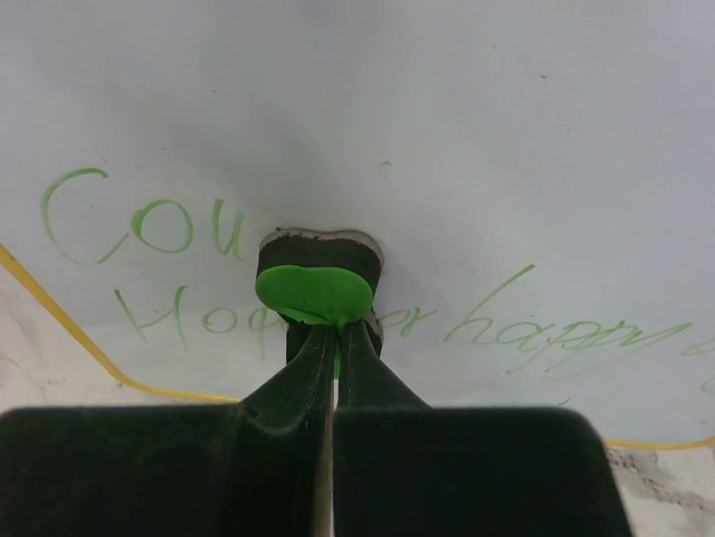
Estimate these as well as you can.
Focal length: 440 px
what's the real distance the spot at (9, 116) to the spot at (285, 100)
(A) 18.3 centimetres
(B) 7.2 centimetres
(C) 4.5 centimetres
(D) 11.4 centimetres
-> B
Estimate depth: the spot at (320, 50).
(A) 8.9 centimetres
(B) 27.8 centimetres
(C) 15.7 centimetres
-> A
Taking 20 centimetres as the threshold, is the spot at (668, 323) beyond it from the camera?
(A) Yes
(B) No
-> B
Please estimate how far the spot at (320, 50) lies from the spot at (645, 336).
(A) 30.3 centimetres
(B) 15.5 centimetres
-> B
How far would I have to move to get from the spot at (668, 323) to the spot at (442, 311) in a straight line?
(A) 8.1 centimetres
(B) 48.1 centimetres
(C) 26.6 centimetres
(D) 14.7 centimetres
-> A
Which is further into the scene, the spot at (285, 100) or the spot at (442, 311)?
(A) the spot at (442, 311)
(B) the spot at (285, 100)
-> A
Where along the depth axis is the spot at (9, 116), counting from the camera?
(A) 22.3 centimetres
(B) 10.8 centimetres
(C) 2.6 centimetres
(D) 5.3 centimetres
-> B
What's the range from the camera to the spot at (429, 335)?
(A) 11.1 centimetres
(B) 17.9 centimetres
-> B
